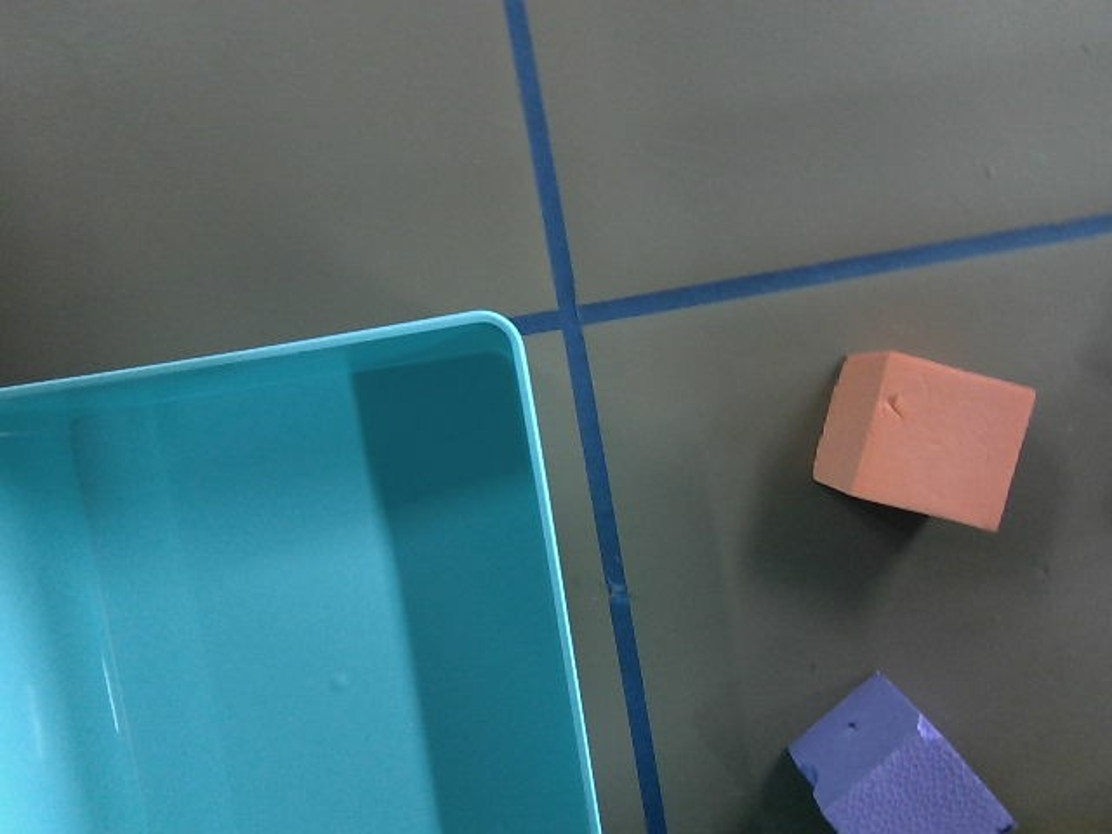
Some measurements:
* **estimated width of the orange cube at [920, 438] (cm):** 8.2
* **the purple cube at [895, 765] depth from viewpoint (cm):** 34.4
